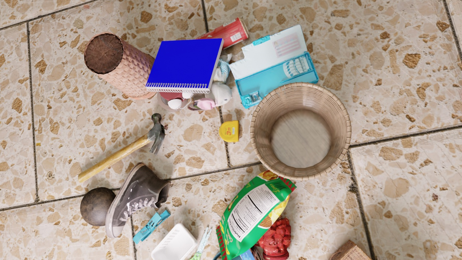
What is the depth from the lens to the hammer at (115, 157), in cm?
102.7
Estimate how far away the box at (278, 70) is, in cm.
95.1
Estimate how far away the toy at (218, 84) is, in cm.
98.4
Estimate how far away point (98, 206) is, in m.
0.99
